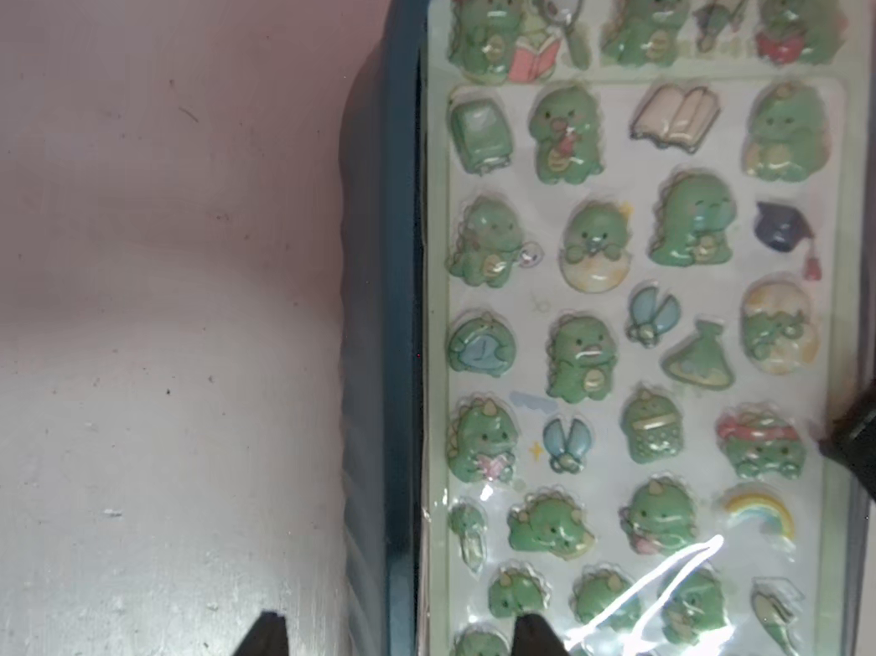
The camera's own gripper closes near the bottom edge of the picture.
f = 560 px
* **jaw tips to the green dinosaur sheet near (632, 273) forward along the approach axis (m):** 0.06
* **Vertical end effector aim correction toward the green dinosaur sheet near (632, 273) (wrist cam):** up
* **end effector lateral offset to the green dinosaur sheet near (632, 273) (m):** right: 0.06
